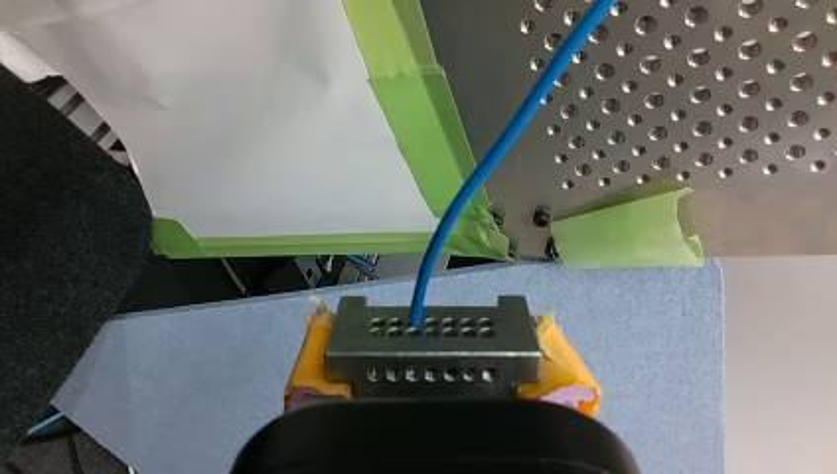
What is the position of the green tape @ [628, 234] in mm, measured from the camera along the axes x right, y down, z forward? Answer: [120, -11, 345]
